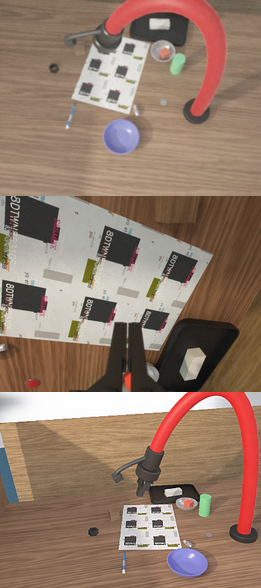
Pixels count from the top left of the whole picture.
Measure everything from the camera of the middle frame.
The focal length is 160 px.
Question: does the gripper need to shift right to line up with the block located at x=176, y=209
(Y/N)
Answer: Y.

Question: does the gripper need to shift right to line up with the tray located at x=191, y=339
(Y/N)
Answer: Y.

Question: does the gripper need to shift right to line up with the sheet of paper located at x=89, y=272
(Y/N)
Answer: N.

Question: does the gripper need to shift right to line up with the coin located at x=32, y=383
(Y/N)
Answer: N.

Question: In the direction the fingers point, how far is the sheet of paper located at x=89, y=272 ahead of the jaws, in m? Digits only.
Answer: 0.115

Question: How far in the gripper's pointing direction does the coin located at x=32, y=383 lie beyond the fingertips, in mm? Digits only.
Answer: 35

